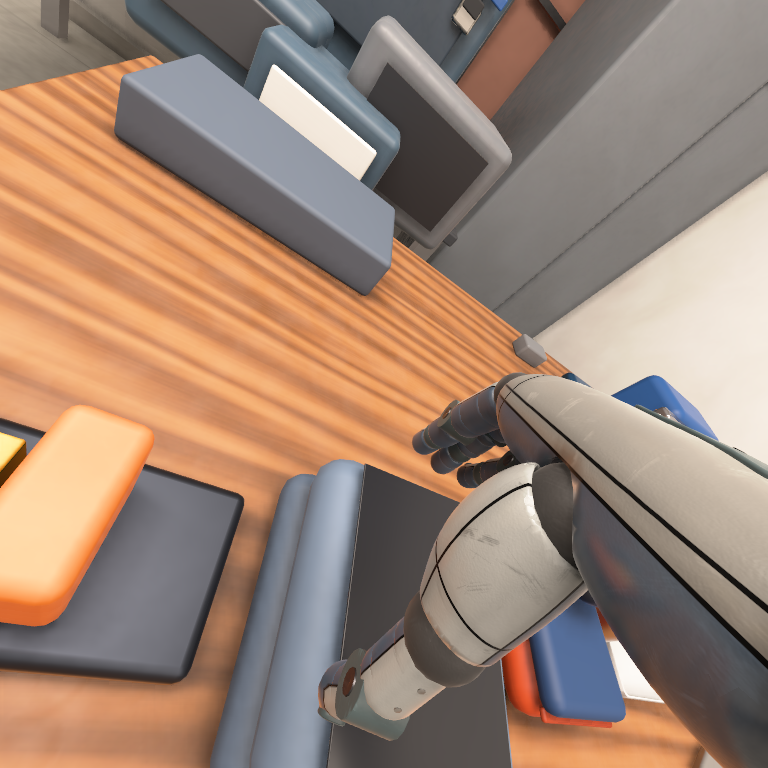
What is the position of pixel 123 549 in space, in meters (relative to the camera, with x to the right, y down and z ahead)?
(-0.191, 0.121, 0.263)

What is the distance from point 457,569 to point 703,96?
196.0cm

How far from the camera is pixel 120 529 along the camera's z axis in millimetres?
268

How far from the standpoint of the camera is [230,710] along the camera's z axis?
0.250 m

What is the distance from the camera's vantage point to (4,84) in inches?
54.48

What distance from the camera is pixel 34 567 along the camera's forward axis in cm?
16.3

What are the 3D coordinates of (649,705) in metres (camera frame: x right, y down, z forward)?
(0.422, 0.511, 0.572)

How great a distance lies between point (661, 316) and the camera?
1.534 metres

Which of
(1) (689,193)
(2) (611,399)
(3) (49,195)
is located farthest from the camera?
(1) (689,193)

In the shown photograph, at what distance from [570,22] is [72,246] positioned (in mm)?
2369

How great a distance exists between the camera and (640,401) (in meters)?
1.030

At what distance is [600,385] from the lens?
5.334 ft

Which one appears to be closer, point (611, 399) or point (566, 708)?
point (611, 399)

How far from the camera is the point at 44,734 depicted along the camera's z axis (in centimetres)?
21.9

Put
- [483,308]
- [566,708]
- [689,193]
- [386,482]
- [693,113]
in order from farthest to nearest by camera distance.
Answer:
[689,193] > [693,113] > [483,308] > [566,708] > [386,482]

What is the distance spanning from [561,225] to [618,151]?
1.035ft

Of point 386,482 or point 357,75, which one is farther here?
point 357,75

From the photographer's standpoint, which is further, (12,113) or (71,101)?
(71,101)

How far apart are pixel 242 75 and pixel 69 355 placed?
2.705 ft

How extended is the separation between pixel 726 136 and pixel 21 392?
2.142 metres

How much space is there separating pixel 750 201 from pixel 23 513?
222.1 centimetres

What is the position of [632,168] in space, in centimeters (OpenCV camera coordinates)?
(100.6, -87.2, 145.7)

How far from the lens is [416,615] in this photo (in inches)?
3.60
